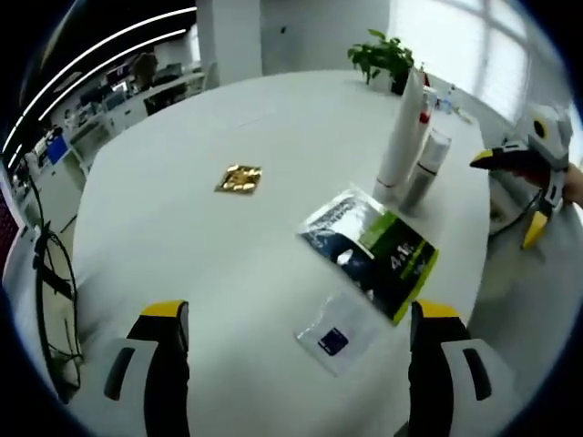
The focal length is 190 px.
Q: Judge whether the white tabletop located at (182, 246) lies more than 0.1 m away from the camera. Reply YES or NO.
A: YES
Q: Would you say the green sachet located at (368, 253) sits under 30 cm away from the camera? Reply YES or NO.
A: YES
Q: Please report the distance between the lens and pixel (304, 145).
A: Close to 35.6 cm.
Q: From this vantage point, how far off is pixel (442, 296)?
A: Around 16.9 cm.
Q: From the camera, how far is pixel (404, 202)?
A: I'd estimate 23.6 cm.
